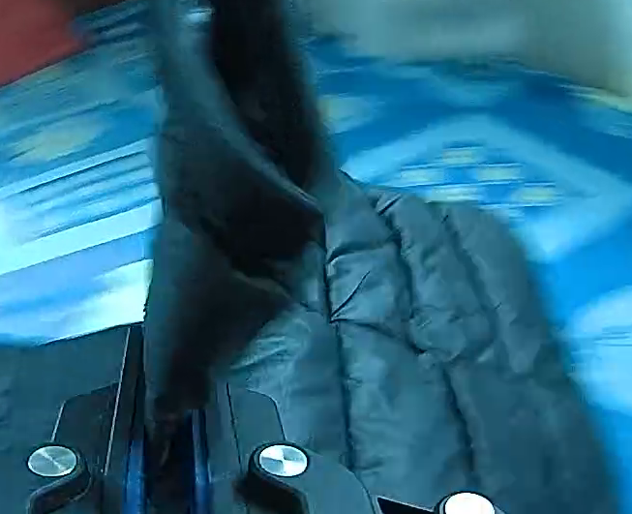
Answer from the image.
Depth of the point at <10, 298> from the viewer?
38.6 centimetres

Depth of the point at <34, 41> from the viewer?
110.4 centimetres

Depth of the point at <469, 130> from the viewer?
50.2 centimetres

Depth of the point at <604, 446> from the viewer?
22.5 centimetres

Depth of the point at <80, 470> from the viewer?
7.2 centimetres

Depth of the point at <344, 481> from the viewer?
7.7 centimetres

